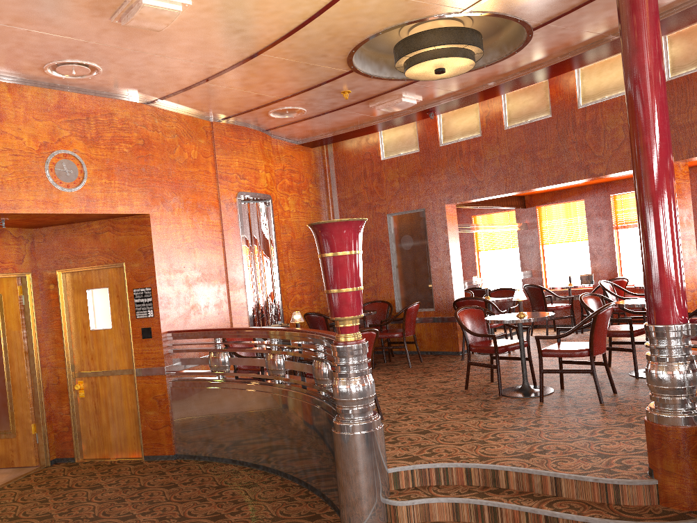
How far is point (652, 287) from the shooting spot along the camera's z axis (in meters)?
3.36

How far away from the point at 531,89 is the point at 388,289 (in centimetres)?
337

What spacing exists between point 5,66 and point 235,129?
277 centimetres

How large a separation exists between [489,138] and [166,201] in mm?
4056

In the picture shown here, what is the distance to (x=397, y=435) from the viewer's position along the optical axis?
4.73m

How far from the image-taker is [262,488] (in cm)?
500

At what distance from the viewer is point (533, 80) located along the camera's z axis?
6699mm

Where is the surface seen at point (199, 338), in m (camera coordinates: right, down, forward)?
(-1.45, 0.75, 5.98)

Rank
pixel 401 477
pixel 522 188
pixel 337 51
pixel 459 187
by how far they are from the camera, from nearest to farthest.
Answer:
pixel 401 477 → pixel 337 51 → pixel 522 188 → pixel 459 187

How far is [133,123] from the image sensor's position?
606cm

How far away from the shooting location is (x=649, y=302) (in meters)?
3.39

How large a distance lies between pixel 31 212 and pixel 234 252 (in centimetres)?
239

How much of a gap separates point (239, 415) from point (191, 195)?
247cm

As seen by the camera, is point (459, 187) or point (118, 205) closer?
point (118, 205)

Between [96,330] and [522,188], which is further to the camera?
[522,188]

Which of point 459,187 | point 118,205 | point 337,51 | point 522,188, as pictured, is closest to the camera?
point 337,51

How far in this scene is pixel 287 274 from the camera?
8270 millimetres

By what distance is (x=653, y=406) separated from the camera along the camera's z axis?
11.2 feet

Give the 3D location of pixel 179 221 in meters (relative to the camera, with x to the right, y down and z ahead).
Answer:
(-1.77, -0.42, 6.48)

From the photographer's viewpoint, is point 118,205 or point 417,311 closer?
point 118,205

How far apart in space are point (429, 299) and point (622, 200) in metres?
3.47

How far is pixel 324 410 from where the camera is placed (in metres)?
4.45

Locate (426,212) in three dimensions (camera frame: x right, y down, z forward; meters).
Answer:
(1.08, -0.67, 8.56)
